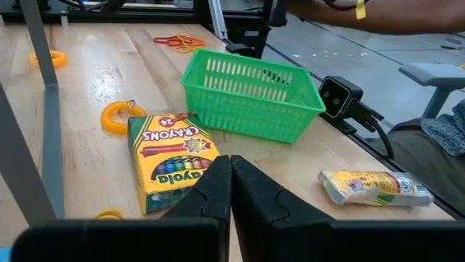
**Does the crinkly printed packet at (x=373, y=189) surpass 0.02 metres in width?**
yes

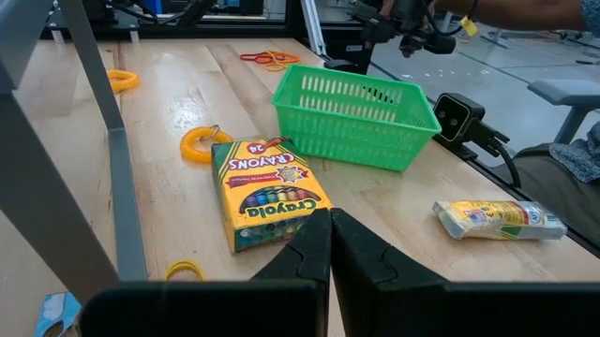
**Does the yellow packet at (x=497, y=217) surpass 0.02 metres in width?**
yes

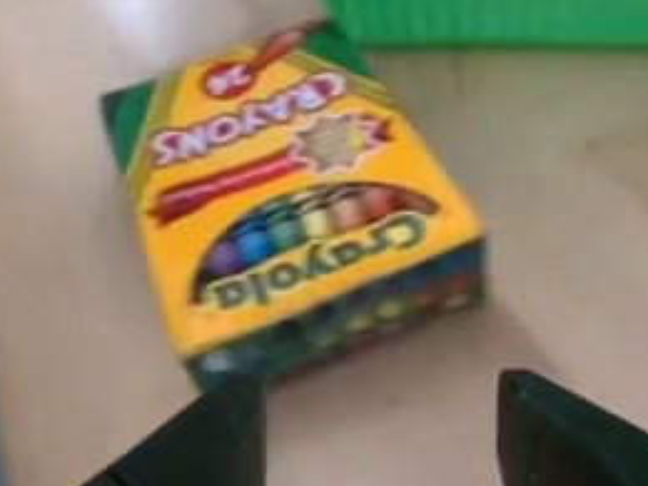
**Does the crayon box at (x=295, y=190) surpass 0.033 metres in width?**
yes

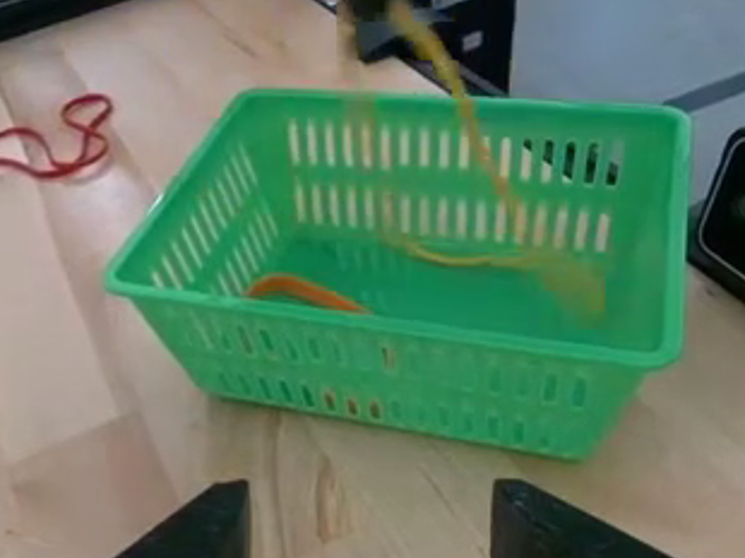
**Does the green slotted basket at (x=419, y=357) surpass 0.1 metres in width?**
yes

